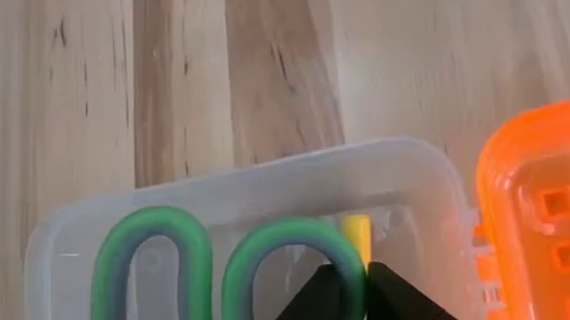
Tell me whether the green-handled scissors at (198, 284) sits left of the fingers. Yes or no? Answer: Yes
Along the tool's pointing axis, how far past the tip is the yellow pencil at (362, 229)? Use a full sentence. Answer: The forward offset of the yellow pencil at (362, 229) from the gripper's fingertips along the tool axis is 16 mm.
